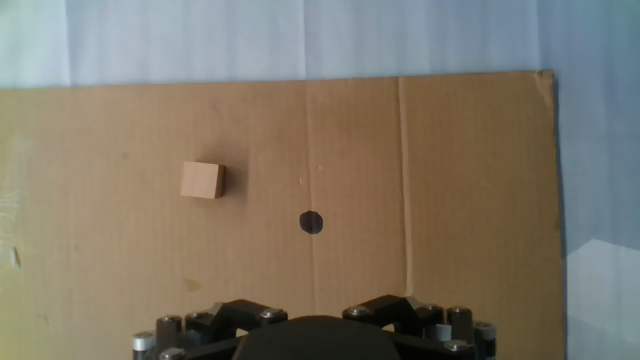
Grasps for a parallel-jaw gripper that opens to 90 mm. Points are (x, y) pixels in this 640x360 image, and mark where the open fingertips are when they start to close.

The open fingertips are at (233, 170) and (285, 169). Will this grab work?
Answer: No

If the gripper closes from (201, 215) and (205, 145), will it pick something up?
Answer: Yes

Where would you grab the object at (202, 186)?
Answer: [[176, 176], [235, 183]]

